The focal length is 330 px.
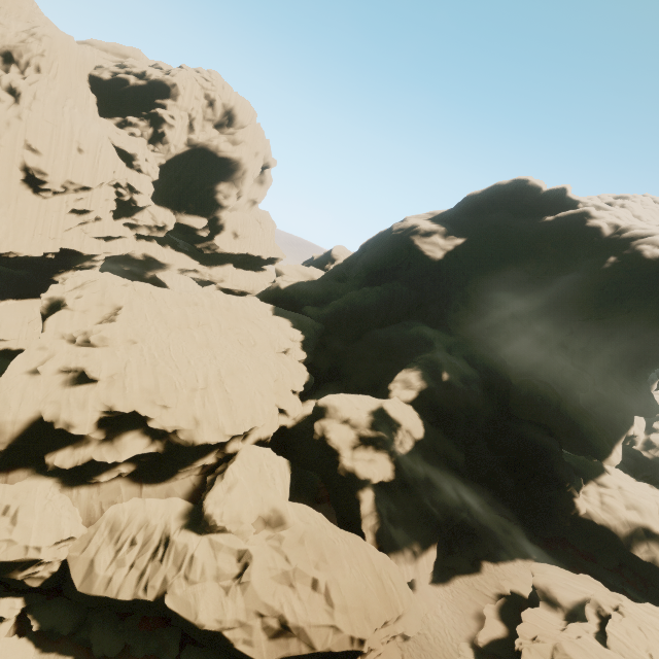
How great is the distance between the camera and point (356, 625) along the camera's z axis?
18.3m

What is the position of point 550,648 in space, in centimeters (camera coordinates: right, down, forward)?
(1195, 1724, 1783)

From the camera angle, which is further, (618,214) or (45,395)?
(618,214)

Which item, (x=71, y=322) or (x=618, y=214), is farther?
(x=618, y=214)

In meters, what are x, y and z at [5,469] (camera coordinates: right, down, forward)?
(-21.50, 9.26, 21.88)

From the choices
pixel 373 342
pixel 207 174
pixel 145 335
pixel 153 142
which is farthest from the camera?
pixel 207 174

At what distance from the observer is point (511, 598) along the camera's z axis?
80.2 ft

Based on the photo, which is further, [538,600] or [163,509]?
[538,600]

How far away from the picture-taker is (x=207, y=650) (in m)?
18.5

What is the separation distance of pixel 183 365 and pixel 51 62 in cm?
5660

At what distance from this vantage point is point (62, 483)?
22.0 meters

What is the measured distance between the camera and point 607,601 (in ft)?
67.0

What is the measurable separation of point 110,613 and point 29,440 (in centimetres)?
1223

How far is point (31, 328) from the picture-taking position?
2077 inches

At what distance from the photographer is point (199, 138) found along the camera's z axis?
223 ft

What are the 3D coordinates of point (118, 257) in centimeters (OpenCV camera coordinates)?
(-4497, -1528, 7038)

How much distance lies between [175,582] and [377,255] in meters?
41.2

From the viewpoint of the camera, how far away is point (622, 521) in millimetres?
30312

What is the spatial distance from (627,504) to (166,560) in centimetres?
4010

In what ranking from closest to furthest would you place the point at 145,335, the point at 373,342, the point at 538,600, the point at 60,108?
the point at 538,600 → the point at 145,335 → the point at 373,342 → the point at 60,108

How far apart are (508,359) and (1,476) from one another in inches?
1796

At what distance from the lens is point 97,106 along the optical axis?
58406 mm

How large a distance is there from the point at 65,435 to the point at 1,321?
42786 millimetres
